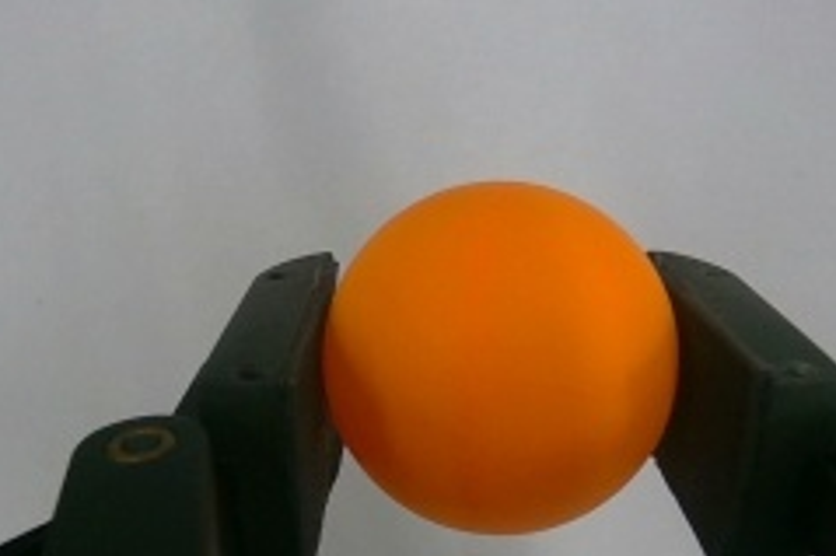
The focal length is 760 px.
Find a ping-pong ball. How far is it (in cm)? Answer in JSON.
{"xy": [501, 340], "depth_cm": 8.4}
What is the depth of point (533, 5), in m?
0.21
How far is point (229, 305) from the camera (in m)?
0.21
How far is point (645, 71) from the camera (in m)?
0.21
